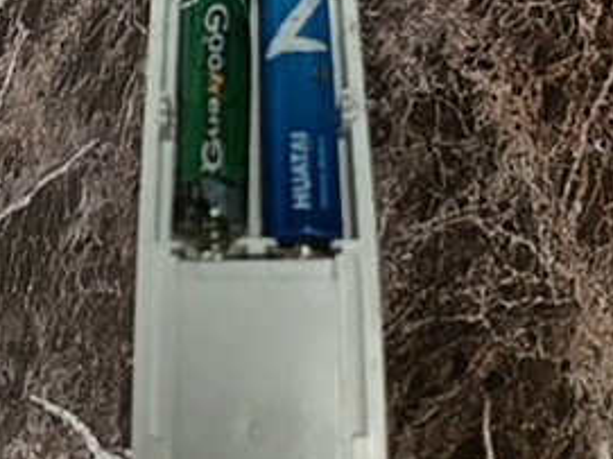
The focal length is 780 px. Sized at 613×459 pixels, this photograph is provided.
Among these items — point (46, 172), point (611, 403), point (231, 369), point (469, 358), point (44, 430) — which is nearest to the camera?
point (231, 369)

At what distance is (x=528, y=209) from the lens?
219 millimetres

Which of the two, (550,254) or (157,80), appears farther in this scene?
(550,254)

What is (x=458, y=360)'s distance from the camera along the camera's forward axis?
0.714 ft

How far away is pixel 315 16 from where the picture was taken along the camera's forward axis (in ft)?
0.338

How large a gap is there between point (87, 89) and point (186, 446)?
26.2 cm

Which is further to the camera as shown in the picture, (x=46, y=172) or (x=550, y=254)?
(x=46, y=172)

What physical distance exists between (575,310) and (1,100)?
273mm

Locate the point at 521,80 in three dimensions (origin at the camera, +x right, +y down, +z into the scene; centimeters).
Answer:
(6.6, -4.5, 22.9)

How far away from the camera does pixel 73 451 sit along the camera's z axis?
274mm

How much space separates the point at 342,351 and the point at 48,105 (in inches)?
10.86

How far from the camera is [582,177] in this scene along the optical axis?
0.213m

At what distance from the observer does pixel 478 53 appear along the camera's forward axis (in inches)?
9.36

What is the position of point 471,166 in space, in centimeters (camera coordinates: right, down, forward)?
(5.0, -1.9, 23.0)

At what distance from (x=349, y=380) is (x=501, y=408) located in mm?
135

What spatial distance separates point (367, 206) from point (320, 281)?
0.012 metres

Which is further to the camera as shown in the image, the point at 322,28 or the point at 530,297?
the point at 530,297

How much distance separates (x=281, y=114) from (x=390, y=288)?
0.466 ft

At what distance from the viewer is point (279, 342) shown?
0.088m

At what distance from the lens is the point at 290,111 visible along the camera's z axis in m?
0.098

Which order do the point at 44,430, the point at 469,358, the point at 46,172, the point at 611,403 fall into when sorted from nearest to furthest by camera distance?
the point at 611,403 < the point at 469,358 < the point at 44,430 < the point at 46,172

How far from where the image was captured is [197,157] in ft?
0.313

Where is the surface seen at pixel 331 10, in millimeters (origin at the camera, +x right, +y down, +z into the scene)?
(4, -30, 105)
